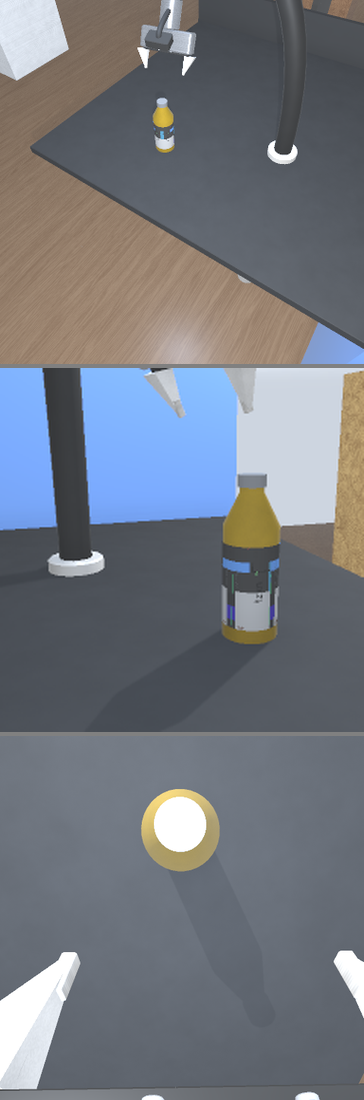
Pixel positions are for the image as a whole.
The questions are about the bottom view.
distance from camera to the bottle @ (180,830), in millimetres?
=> Approximately 154 millimetres.
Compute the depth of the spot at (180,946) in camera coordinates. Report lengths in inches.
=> About 14.1 inches from the camera.
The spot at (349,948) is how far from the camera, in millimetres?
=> 359 millimetres or so.
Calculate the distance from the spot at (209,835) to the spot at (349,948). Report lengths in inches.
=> Straight line: 11.4 inches.
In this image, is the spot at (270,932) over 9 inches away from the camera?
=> Yes.
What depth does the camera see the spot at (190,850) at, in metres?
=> It's roughly 0.180 metres from the lens.
